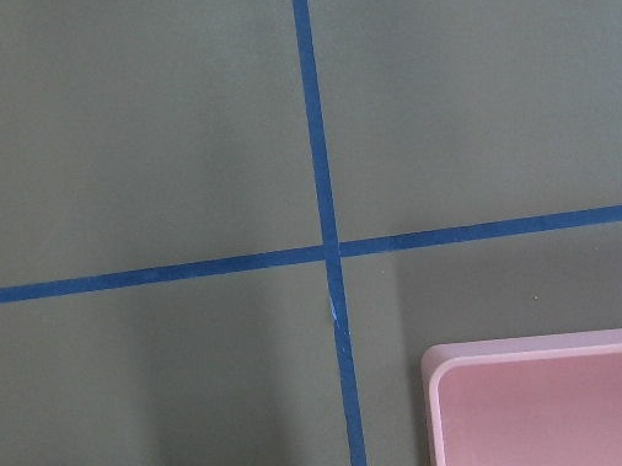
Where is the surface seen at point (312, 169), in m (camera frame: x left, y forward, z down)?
(-0.001, 0.375, -0.042)

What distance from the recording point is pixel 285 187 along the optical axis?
37.6cm

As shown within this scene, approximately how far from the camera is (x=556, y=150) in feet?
1.199

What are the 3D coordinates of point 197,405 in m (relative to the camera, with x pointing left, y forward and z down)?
(0.074, 0.373, 0.112)

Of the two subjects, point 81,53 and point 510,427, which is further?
point 81,53

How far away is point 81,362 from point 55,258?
0.071 meters

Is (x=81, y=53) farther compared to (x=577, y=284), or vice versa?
(x=81, y=53)

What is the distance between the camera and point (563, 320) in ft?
1.181

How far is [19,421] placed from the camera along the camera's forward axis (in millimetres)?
380

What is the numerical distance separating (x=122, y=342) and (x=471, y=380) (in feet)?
0.747

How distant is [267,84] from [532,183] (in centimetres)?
18.6

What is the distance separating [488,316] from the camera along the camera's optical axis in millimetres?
363

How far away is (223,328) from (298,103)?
156mm

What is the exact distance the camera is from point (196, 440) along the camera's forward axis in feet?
1.220

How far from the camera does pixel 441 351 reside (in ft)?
1.098

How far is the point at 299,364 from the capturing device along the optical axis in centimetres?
37.0

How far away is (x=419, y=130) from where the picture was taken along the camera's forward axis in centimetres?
37.2

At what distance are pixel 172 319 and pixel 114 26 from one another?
0.201m

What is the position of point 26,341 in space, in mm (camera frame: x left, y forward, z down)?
(188, 382, 72)

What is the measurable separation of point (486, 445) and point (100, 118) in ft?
1.083

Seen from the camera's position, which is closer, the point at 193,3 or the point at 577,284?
the point at 577,284
